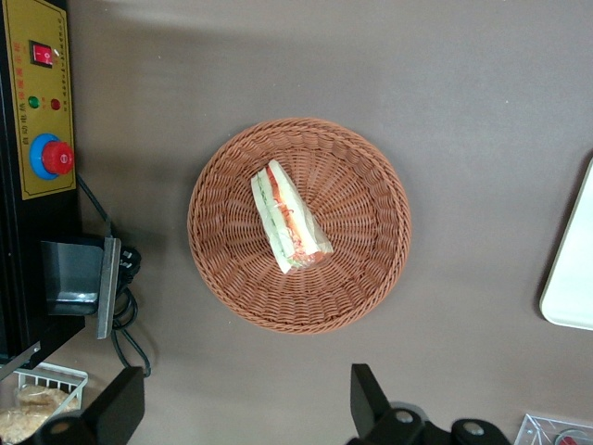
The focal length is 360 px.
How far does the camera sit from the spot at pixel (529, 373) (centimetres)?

about 56.1 cm

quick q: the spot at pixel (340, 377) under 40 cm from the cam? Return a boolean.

false

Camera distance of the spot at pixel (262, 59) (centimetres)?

about 47.3 cm

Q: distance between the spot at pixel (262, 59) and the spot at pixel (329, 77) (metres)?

about 0.091 m

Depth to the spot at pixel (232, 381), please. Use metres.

about 0.603 m

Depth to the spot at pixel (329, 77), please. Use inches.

about 18.6 in

